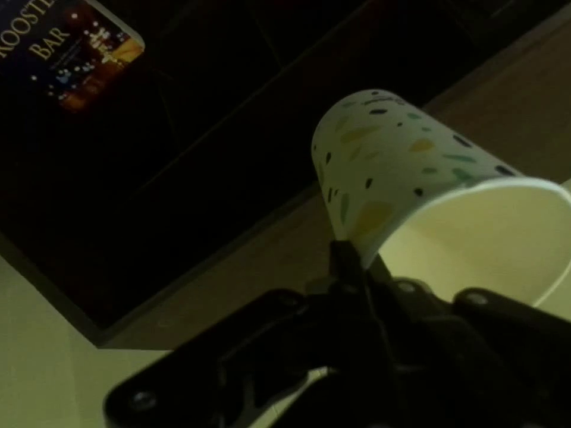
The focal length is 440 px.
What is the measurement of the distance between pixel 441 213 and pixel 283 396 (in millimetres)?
127

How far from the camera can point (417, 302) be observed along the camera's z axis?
121 mm

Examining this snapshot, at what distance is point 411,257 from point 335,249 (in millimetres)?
68

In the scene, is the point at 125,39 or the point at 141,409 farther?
the point at 125,39

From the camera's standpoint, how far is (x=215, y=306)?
39.2 centimetres

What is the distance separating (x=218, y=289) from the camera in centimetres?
36.4

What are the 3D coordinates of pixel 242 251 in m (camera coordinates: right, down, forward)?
(-0.032, 0.028, 0.323)

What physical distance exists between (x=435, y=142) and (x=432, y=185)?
0.030 metres

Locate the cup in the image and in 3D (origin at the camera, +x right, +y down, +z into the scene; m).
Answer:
(398, 148), at (0.045, -0.026, 0.174)

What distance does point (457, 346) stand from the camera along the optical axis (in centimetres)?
9.4

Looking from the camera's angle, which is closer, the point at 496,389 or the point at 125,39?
the point at 496,389

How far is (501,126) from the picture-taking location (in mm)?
317

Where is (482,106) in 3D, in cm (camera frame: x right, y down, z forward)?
(12.7, -7.0, 28.5)

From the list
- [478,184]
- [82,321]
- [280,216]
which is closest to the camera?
[478,184]

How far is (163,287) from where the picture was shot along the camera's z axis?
0.340 m

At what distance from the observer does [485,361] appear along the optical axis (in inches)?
3.53

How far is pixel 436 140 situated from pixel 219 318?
0.305m

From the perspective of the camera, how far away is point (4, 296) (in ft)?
2.533
